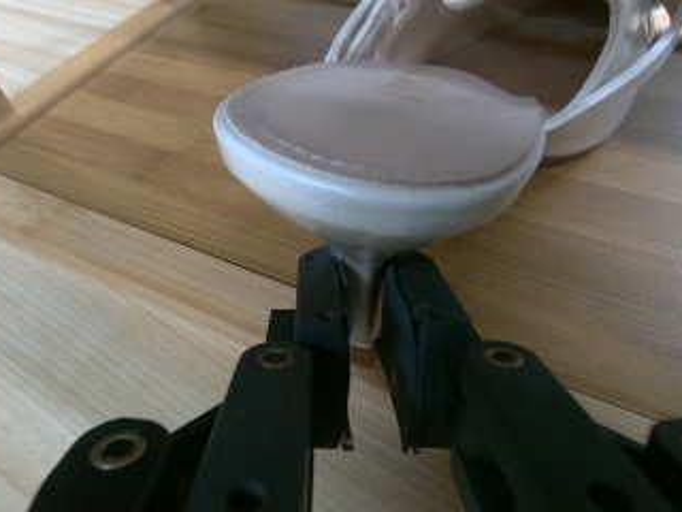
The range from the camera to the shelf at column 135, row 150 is 18.8 centimetres.
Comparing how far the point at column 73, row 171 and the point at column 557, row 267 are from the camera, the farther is the point at column 73, row 171.
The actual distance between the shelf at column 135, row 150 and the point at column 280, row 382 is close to 15.9 centimetres.
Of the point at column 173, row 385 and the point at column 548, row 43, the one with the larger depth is the point at column 548, row 43.
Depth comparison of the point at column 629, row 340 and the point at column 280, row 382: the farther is the point at column 629, row 340.
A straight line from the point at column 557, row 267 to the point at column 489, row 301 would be 2.5 centimetres long.
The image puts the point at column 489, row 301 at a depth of 13.5 centimetres.
